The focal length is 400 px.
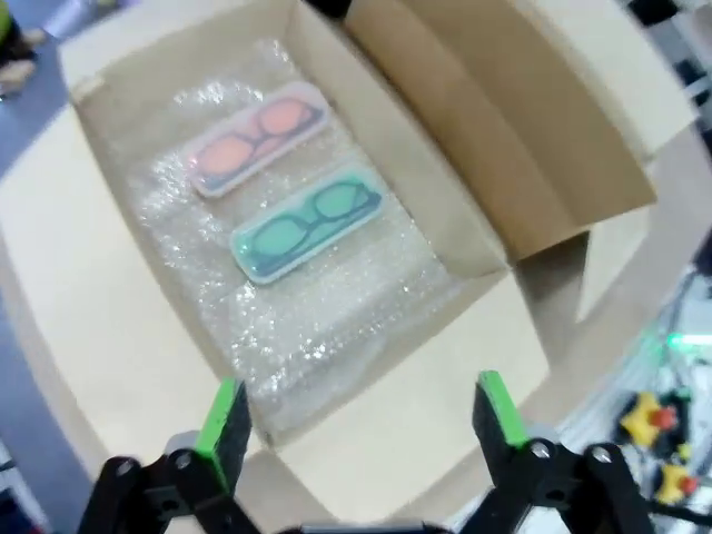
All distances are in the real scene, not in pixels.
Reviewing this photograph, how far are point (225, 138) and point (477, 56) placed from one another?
0.278 meters

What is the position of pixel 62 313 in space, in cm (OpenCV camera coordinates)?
(-23.0, 3.1, 25.8)

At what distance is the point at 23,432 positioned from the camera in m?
0.852

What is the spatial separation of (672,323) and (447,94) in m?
0.726

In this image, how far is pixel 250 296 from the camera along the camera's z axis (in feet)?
1.280

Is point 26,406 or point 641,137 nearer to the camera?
point 641,137

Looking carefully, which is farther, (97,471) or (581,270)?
(581,270)

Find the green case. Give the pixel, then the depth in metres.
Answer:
(308,223), 0.390 metres

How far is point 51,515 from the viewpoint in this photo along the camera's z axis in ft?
2.702

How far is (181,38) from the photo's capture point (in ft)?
1.109

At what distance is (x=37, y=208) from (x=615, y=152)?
1.607 feet

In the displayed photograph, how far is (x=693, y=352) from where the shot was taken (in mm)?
639

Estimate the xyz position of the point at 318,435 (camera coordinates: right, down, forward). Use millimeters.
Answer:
(-27, 118, 278)

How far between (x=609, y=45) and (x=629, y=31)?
0.056 m

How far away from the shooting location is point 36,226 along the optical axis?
0.261 m

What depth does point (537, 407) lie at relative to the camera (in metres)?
0.431

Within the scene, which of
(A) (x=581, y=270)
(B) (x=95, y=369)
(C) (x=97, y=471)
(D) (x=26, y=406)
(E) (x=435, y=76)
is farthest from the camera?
(D) (x=26, y=406)

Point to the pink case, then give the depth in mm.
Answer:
(258, 136), 414 mm

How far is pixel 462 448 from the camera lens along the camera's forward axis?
0.317 meters
